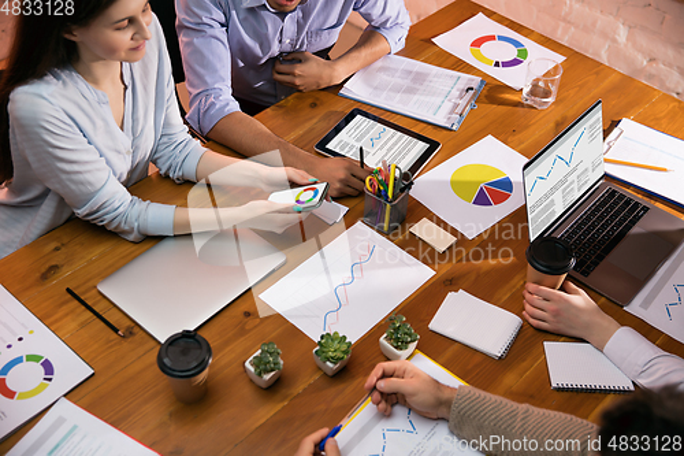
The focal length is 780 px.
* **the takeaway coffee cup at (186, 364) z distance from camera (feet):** 4.1
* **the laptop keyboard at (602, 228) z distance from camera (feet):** 5.2
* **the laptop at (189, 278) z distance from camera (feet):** 4.8
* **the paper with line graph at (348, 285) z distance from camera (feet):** 4.9
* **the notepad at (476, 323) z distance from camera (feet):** 4.7
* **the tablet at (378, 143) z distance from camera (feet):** 5.8
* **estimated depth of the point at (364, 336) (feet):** 4.6
